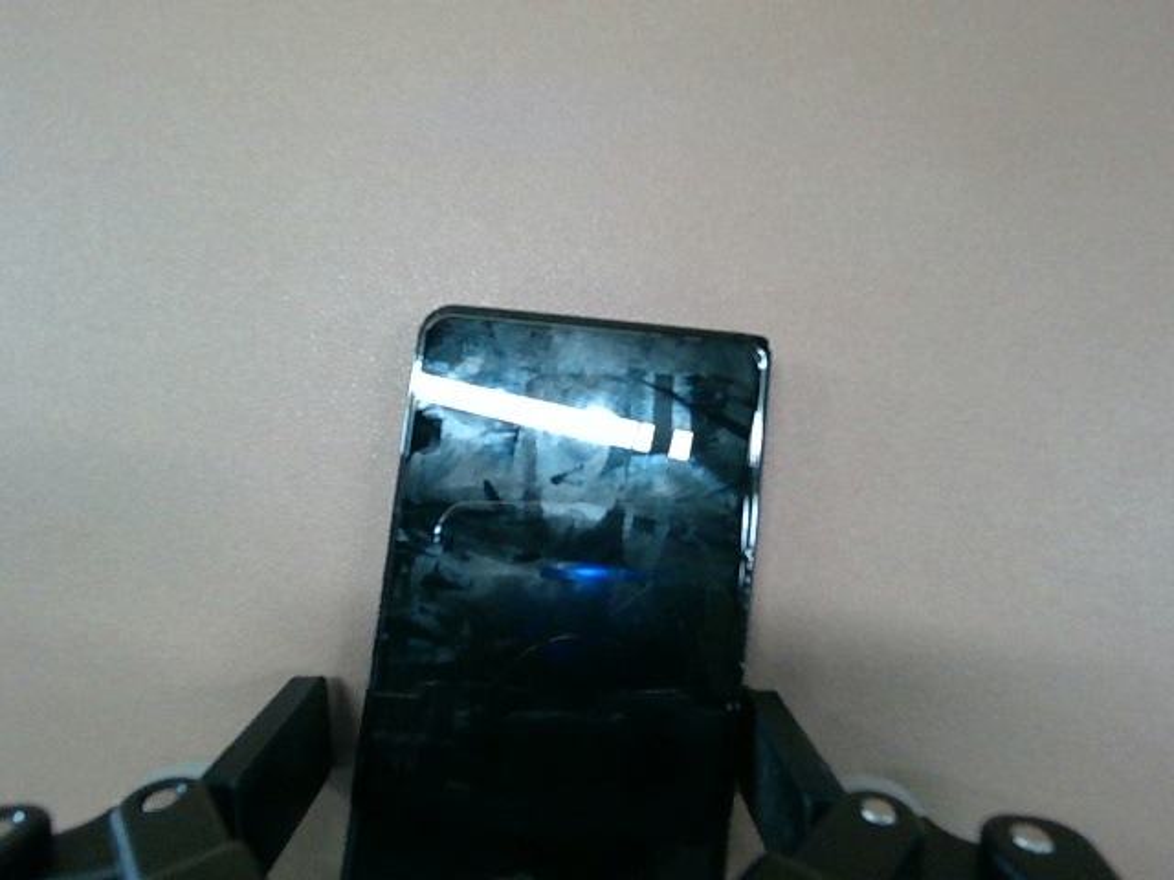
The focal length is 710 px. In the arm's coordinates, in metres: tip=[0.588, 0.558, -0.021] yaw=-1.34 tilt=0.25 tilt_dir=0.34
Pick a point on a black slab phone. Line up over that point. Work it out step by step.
Black slab phone: pixel (567, 587)
Where the gripper would land: (545, 701)
Error right in the image ~ 0.006 m
Error up in the image ~ 0.027 m
Image right, in the arm's axes = (cos(yaw), sin(yaw)) = (cos(-1.34), sin(-1.34)) = (0.229, -0.973)
Image up, in the arm's axes = (-sin(yaw), cos(yaw)) = (0.973, 0.229)
Move = error right * image right + error up * image up = 0.006 * (0.229, -0.973) + 0.027 * (0.973, 0.229) = (0.028, 0.000) m
Goal = tip + move = (0.588, 0.558) + (0.028, 0.000) = (0.616, 0.558) m
Length of the move = sqrt(0.028**2 + 0.000**2) = 0.028 m
Lined up before the move (within 0.02 m)? 0.028 >= 0.02, so no
